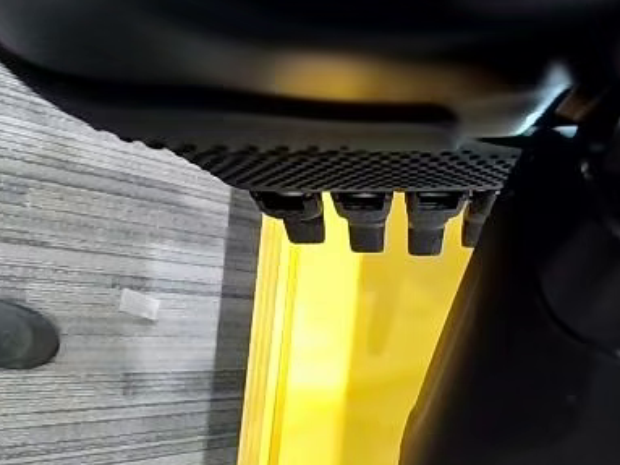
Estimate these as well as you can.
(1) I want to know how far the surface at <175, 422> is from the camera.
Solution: 0.607m.
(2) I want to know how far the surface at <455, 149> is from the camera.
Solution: 0.079m.
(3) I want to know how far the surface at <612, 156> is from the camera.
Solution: 0.060m.
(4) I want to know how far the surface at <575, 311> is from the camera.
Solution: 0.066m.
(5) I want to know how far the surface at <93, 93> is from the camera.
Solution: 0.066m.
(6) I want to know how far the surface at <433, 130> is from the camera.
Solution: 0.068m.
